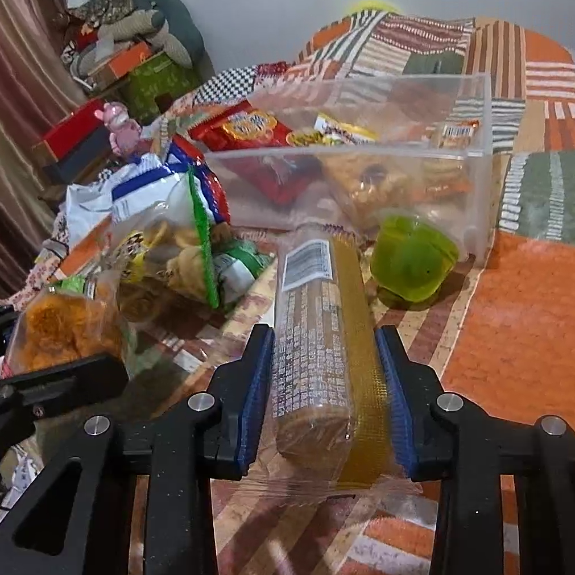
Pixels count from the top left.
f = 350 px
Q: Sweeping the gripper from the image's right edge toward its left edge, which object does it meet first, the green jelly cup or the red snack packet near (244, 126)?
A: the green jelly cup
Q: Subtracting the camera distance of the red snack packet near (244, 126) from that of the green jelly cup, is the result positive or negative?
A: negative
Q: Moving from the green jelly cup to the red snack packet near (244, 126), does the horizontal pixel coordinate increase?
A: no
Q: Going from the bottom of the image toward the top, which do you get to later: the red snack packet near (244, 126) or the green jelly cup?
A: the red snack packet
